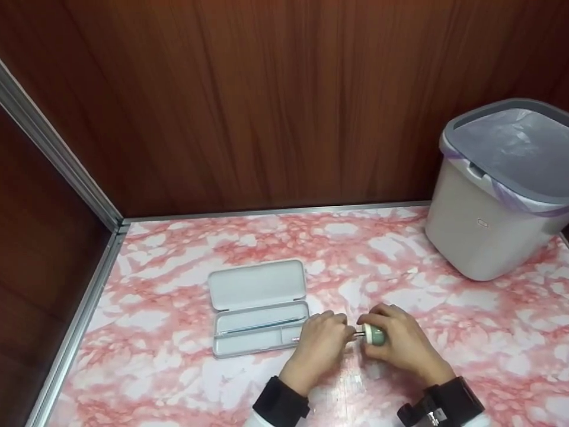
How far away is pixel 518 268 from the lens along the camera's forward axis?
26.52 inches

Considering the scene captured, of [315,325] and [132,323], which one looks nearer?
[315,325]

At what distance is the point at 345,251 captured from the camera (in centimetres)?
75.5

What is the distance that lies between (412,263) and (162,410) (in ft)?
1.94

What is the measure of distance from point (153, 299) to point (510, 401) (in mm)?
733

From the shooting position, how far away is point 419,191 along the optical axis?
83.0 cm

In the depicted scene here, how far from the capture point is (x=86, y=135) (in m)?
0.72

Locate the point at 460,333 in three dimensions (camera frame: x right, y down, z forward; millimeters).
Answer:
(353, 240, 600)

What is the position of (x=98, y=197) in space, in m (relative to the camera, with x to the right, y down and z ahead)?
(-0.479, -0.040, 0.843)

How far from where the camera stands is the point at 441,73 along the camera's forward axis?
23.67 inches

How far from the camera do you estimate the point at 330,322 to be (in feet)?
1.71

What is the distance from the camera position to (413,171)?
0.78 metres

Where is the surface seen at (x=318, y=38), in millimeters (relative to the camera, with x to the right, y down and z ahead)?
(62, -314, 560)

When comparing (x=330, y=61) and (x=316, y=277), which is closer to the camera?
(x=330, y=61)

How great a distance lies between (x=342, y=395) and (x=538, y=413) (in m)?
0.33

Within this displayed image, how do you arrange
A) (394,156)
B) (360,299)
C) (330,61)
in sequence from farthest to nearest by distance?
(394,156)
(360,299)
(330,61)

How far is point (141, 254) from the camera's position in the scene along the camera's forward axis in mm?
811

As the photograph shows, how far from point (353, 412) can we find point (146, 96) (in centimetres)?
71.7

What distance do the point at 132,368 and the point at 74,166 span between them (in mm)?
470

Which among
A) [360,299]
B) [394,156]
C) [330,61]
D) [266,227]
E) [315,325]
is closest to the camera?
[315,325]

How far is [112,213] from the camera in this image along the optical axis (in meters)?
0.90

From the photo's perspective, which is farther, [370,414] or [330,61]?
[330,61]

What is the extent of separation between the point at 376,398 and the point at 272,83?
624mm
